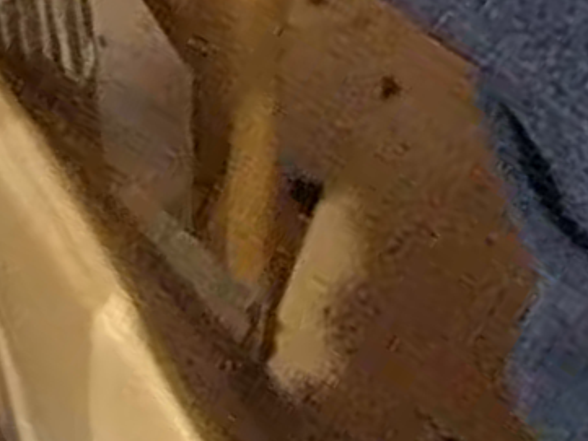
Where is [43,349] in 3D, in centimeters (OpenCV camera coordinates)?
(-9.3, 4.8, 42.3)

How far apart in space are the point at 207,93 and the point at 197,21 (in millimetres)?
34

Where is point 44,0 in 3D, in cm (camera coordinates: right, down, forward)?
(-7.8, -6.9, 35.8)

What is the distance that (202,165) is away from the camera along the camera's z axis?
21.57 inches

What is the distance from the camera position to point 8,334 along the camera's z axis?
16.64 inches

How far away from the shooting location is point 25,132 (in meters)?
0.316

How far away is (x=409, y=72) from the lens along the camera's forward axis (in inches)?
28.95

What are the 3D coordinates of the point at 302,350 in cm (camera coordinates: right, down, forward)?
(0.4, 7.0, 62.9)

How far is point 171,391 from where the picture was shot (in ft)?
0.903

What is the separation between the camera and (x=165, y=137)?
21.36 inches

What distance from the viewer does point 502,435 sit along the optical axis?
604mm

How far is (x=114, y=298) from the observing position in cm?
28.5

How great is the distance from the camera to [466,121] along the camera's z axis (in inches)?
27.66

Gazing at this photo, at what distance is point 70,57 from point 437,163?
1.155ft

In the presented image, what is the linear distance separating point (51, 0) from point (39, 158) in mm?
72
